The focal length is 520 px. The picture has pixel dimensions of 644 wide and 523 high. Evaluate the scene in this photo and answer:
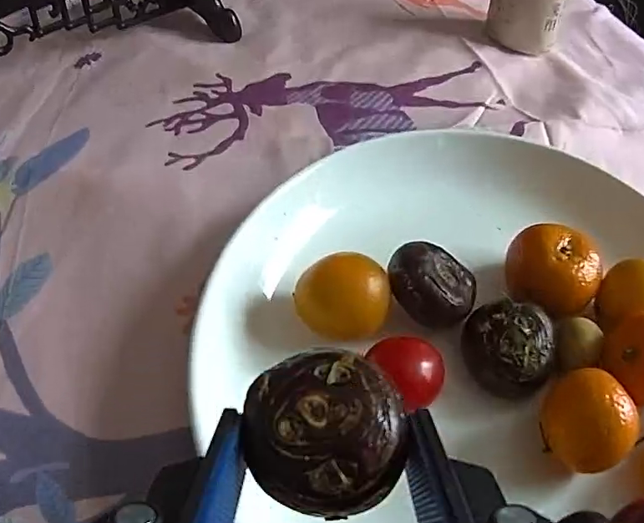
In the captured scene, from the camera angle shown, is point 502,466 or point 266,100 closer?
point 502,466

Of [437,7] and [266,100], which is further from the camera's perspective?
[437,7]

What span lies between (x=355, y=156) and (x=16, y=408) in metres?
0.20

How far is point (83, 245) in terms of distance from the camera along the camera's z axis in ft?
0.82

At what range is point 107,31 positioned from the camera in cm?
41.3

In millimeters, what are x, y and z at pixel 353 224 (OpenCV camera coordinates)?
(15, -18, 242)

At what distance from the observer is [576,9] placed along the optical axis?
45.6 centimetres

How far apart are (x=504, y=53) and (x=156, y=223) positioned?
31.3 centimetres

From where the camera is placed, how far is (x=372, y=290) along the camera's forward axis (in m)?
0.20

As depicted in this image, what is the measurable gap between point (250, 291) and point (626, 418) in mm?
156

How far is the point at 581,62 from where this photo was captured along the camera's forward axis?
387mm

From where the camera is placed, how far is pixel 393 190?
25.2 cm

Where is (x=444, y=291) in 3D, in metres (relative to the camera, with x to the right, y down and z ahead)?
(0.049, 0.012, 0.203)

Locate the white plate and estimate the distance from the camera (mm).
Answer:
(492,177), 261 mm

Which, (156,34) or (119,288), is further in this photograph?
(156,34)

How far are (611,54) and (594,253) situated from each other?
0.31 m

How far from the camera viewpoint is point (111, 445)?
0.19 m

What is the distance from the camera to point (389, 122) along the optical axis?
0.31m
